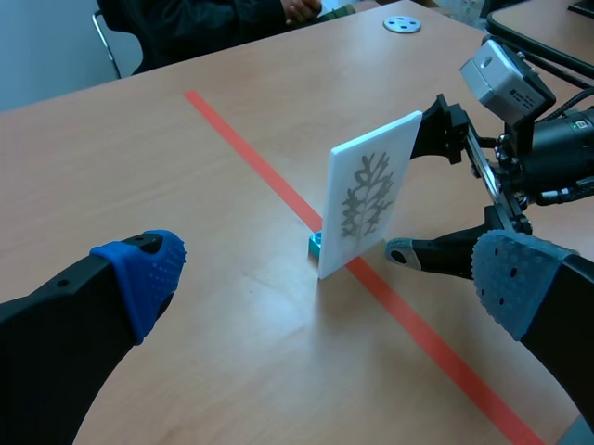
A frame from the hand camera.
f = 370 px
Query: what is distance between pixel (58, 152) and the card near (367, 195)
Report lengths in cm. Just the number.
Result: 39.0
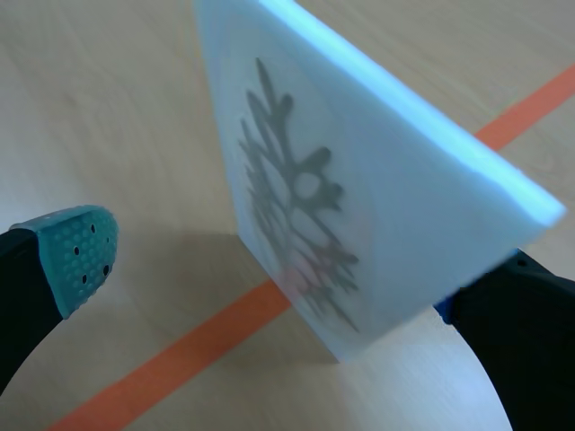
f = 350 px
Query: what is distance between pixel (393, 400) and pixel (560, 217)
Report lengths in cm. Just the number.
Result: 15.7
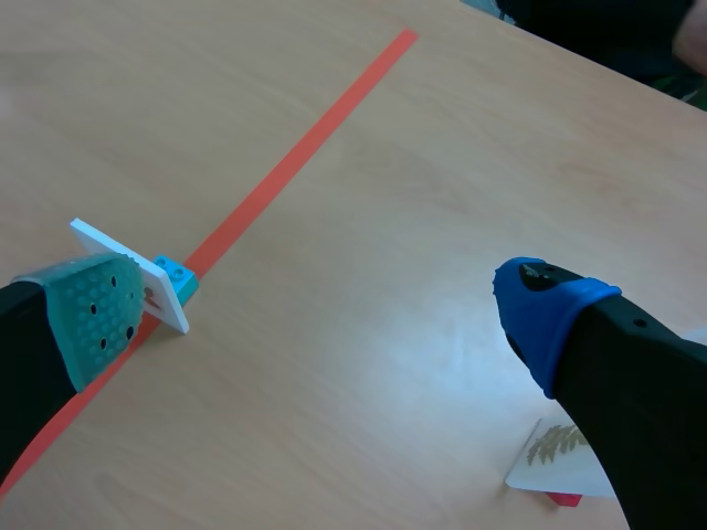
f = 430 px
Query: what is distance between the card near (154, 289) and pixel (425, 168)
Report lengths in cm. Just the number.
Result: 26.9
